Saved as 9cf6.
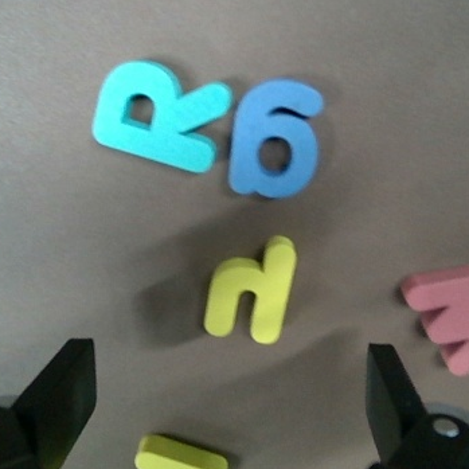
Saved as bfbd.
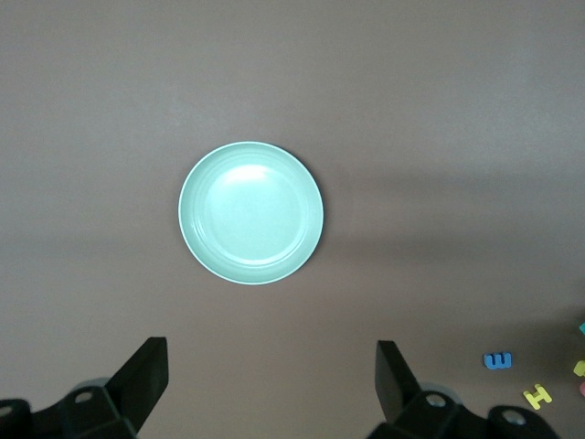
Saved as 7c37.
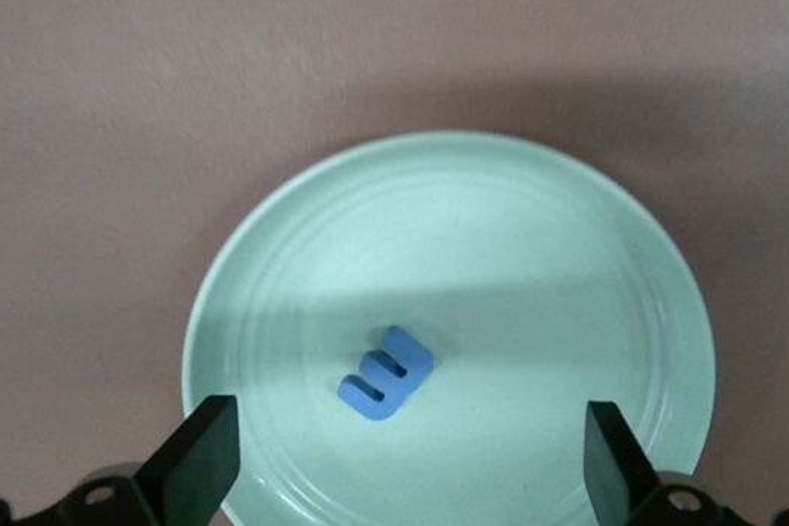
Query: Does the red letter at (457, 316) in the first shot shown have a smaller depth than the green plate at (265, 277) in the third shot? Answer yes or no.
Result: yes
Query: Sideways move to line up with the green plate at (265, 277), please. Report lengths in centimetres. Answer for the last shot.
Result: left 6.0cm
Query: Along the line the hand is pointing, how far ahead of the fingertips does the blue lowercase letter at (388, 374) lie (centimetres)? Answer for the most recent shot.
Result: 7.0cm
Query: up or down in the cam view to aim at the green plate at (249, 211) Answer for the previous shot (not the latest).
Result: up
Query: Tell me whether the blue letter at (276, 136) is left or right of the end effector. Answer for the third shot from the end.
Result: right
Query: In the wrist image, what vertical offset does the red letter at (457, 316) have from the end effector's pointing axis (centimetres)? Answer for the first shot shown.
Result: up 2.0cm
